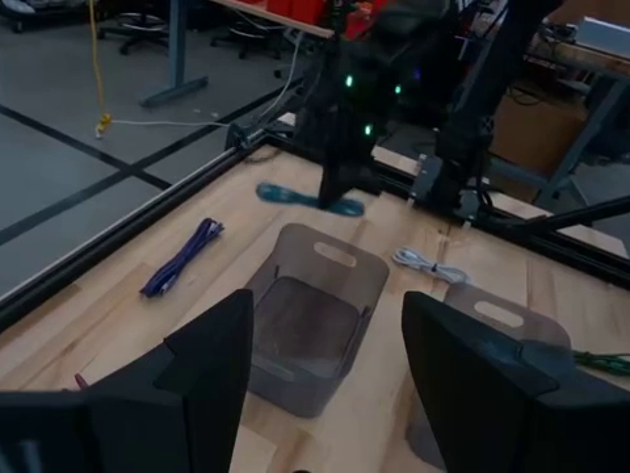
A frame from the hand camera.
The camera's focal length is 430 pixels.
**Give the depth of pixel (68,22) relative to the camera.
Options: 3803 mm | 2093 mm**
3803 mm

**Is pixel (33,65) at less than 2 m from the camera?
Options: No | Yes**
No

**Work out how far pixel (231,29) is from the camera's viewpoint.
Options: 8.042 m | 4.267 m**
4.267 m

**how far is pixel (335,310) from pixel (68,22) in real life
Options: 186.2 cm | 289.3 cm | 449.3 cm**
449.3 cm

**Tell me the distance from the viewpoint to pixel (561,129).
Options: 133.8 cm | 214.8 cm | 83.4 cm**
214.8 cm

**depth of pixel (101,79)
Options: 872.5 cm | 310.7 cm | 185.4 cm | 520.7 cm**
310.7 cm

